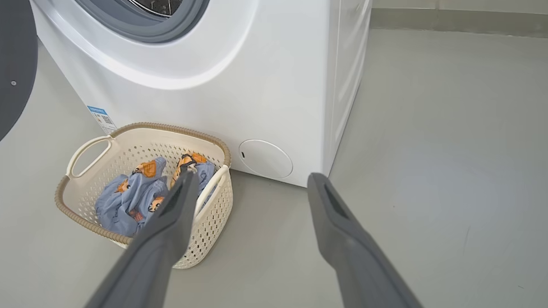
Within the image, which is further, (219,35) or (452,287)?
(452,287)

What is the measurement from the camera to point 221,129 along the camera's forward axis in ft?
1.594

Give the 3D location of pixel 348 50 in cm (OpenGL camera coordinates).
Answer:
(11.6, 16.2, -44.1)

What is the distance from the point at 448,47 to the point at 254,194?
28.84 inches

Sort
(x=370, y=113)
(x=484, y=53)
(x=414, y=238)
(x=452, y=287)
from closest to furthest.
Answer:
(x=452, y=287), (x=414, y=238), (x=370, y=113), (x=484, y=53)

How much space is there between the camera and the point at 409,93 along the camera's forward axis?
0.714m

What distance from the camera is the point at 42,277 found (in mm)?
466

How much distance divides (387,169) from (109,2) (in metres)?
0.585

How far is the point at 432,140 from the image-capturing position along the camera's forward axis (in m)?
0.601

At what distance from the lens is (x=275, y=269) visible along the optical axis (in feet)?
1.478

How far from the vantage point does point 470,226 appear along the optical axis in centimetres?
47.1

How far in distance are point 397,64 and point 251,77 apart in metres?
0.589

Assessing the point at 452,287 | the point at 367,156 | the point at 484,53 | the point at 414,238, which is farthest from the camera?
the point at 484,53

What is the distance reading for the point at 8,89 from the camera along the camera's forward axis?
0.413m

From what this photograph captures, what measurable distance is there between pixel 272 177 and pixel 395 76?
0.475 metres

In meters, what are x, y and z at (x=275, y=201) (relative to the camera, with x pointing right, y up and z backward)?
(0.002, -0.089, -0.536)

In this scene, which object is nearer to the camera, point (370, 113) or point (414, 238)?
point (414, 238)

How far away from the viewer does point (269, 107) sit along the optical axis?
406 mm

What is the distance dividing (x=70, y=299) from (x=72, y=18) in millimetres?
486

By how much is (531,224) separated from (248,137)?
1.503 feet

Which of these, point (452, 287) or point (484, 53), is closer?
point (452, 287)

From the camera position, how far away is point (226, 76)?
1.283 ft

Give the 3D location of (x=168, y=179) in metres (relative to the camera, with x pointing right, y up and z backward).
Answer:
(-0.203, -0.049, -0.525)
